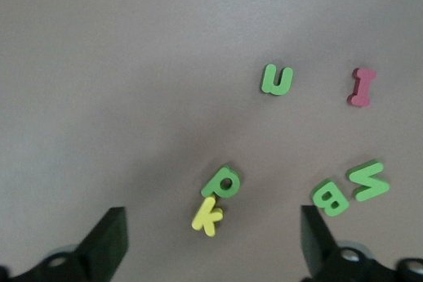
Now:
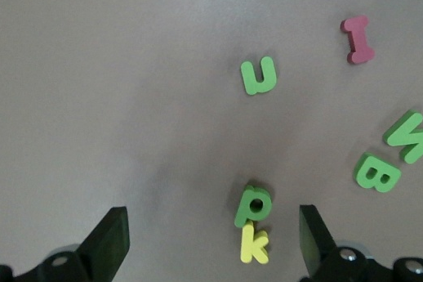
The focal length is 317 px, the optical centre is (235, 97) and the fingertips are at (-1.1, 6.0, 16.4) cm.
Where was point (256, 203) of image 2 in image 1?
[226, 182]
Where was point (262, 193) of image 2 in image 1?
[235, 175]
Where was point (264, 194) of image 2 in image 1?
[237, 177]
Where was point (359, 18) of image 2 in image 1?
[370, 71]
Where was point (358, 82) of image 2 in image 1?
[347, 120]
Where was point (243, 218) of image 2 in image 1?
[210, 190]
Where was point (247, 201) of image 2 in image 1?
[220, 177]
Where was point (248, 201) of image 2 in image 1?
[221, 177]
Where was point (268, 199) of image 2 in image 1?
[237, 183]
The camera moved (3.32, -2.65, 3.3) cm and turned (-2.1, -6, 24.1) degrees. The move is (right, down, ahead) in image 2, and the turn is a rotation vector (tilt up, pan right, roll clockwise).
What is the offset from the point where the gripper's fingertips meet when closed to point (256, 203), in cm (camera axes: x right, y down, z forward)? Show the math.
Same point in image 1: (226, 182)
Lens distortion: small
Without the rotation = (226, 182) rotated by (2.1, 6, -24.1) degrees = (291, 160)
Parallax in y = 160 - 203 = -43 px
Pixels from centre = 160 - 97 = 63 px
Depth = (focal length * move down - pixels from centre * move ahead) / parallax = (317 * (-2.65) - 63 * 3.3) / (-43) = (-840.05 - 207.9) / (-43) = -1047.95 / (-43) = 24.4 cm
Right of the camera = (x - centre x) * depth / focal length = (256 - 235) * 24.4 / 317 = 1.6 cm
Down from the camera = (y - centre y) * depth / focal length = (203 - 97) * 24.4 / 317 = 8.2 cm
Offset = (right, down, depth) - fingertips = (1.6, 8.2, 24.4) - (-1.1, 6.0, 16.4) = (2.7, 2.2, 8.0) cm
Between the fingers? no
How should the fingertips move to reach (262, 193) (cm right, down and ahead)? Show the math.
Same point in image 1: (235, 175)
Lens distortion: small
Without the rotation = (235, 175) rotated by (2.1, 6, -24.1) degrees = (297, 150)
Parallax in y = 150 - 193 = -43 px
Pixels from centre = 150 - 97 = 53 px
Depth = (focal length * move down - pixels from centre * move ahead) / parallax = (317 * (-2.65) - 53 * 3.3) / (-43) = (-840.05 - 174.9) / (-43) = -1014.95 / (-43) = 23.6 cm
Right of the camera = (x - centre x) * depth / focal length = (262 - 235) * 23.6 / 317 = 2.0 cm
Down from the camera = (y - centre y) * depth / focal length = (193 - 97) * 23.6 / 317 = 7.1 cm
Offset = (right, down, depth) - fingertips = (2.0, 7.1, 23.6) - (-1.1, 6.0, 16.4) = (3.1, 1.1, 7.2) cm
Between the fingers? no
